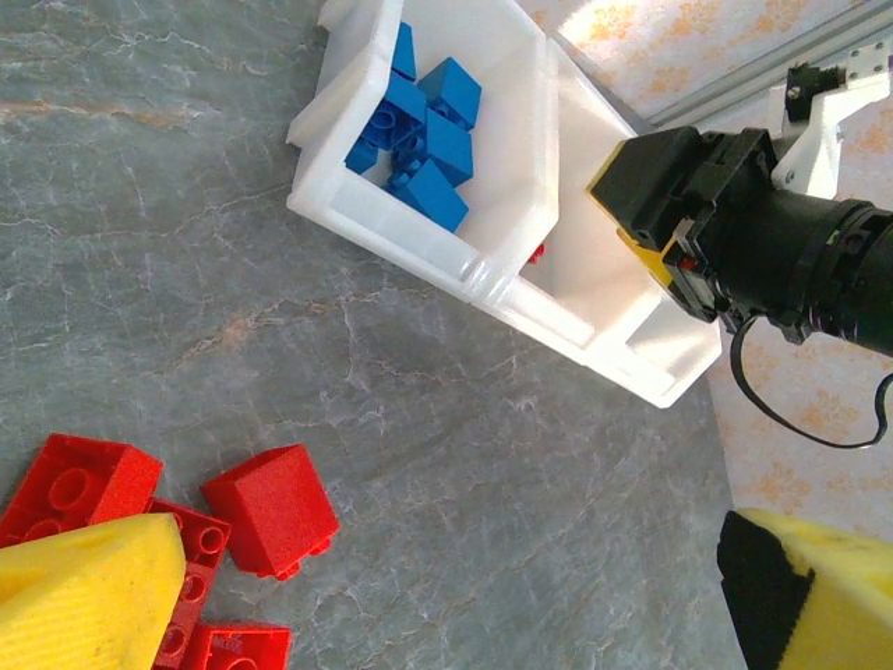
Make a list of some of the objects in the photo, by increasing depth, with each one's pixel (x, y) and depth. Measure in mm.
1. red toy brick: [74, 482], 170 mm
2. red toy brick: [205, 539], 196 mm
3. red toy brick: [279, 512], 203 mm
4. blue toy brick: [402, 112], 281 mm
5. blue toy brick: [363, 155], 294 mm
6. blue toy brick: [429, 191], 305 mm
7. white plastic bin: [533, 251], 312 mm
8. blue toy brick: [403, 64], 317 mm
9. blue toy brick: [441, 141], 323 mm
10. blue toy brick: [449, 90], 344 mm

